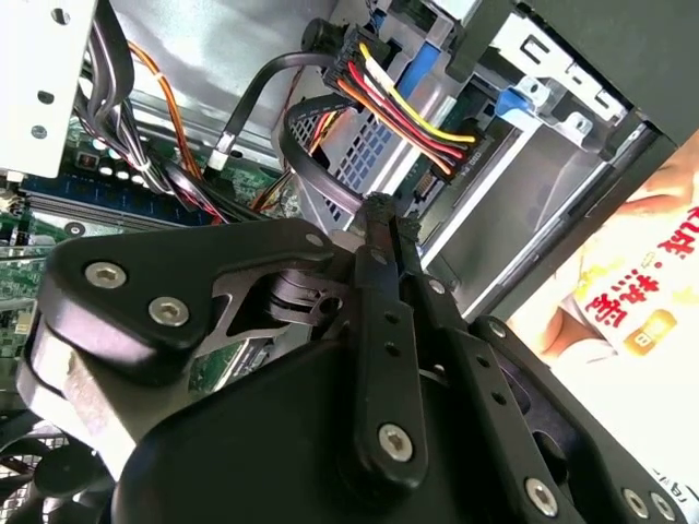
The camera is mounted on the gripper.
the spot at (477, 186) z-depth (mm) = 192
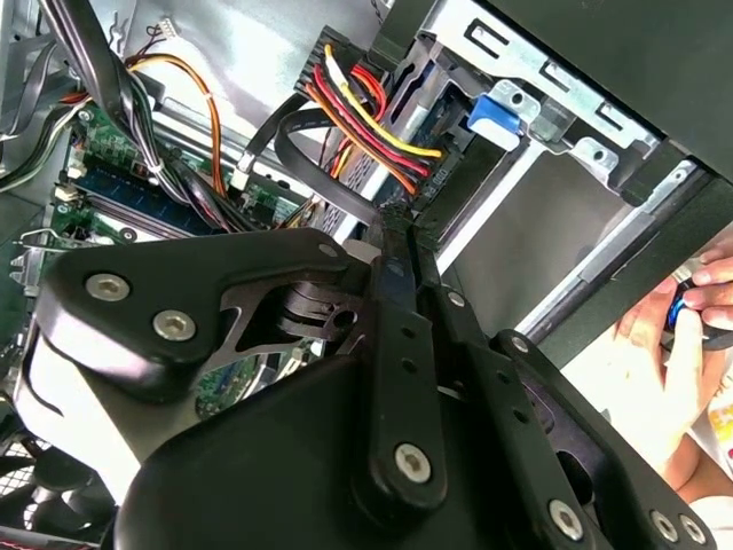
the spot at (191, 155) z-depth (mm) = 301
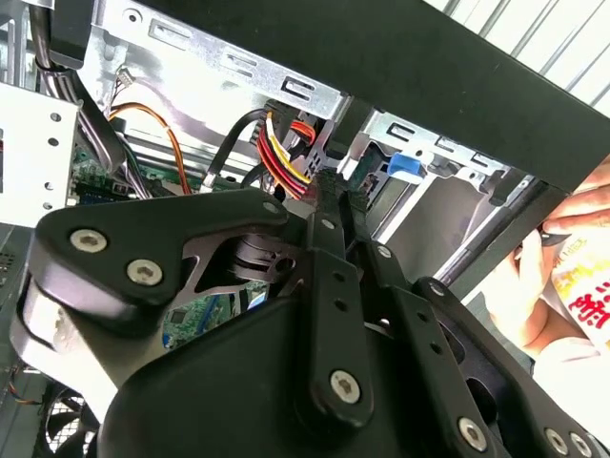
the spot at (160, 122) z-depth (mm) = 281
